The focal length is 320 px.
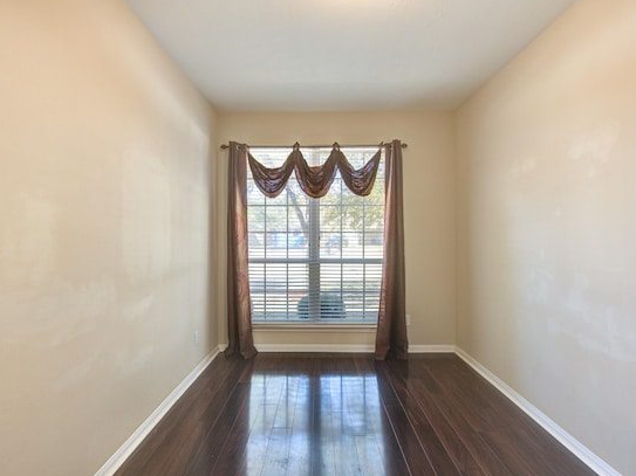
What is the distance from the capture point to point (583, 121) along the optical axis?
188 centimetres

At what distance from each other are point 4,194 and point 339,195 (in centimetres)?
284

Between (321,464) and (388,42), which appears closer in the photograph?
(321,464)

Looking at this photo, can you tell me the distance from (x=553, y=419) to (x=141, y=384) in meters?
2.65

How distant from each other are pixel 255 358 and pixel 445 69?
3.23 m

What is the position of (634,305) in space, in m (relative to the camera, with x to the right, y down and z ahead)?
(1.52, 0.33, 1.60)

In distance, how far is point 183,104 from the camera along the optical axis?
268 cm

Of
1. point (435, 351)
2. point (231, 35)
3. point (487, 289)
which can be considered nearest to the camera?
point (231, 35)

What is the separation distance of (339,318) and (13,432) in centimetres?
279

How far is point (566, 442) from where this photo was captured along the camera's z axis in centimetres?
200

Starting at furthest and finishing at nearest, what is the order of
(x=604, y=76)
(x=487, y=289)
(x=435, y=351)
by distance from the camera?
1. (x=435, y=351)
2. (x=487, y=289)
3. (x=604, y=76)

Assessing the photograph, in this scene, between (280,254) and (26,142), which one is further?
(280,254)

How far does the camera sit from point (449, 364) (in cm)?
328

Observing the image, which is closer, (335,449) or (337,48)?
(335,449)

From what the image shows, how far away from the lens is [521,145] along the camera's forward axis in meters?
2.44

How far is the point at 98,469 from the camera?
1652mm

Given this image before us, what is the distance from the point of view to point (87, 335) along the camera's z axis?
1.57 metres

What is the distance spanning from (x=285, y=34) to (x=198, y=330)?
8.33ft

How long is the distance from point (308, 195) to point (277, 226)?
496 mm

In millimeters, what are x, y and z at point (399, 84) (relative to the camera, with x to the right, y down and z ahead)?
(734, -1377, 2922)

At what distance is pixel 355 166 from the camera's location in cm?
361

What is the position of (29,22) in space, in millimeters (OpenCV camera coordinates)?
(-1142, -853, 1256)

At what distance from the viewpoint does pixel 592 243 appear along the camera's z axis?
182cm
